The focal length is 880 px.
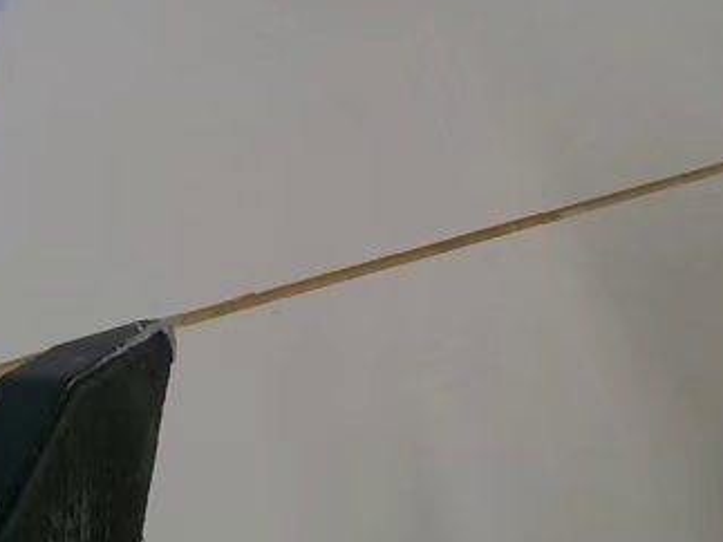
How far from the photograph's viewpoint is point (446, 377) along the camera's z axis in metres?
0.266

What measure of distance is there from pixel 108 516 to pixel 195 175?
0.922 feet

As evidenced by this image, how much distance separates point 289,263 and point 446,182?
2.47 inches

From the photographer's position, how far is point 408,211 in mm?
311

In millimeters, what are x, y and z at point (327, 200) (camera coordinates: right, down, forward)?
(-12, -26, 323)

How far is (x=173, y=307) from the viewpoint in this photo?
311mm

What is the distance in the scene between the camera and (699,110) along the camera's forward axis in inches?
12.16

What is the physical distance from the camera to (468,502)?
240 millimetres

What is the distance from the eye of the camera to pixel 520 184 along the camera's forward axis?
12.05 inches

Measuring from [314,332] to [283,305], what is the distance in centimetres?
1.7

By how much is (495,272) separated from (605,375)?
0.052 m

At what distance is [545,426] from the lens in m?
0.249

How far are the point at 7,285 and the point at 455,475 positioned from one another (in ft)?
0.627

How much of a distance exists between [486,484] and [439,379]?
37 mm

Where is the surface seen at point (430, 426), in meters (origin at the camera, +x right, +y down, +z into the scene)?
(0.021, 0.045, 0.257)

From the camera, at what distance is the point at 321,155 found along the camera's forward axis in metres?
0.339

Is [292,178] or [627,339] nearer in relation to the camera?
[627,339]

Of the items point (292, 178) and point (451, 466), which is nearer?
point (451, 466)

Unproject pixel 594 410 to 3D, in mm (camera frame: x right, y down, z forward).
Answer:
(66, 40, 248)

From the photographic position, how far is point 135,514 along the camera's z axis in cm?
8.6
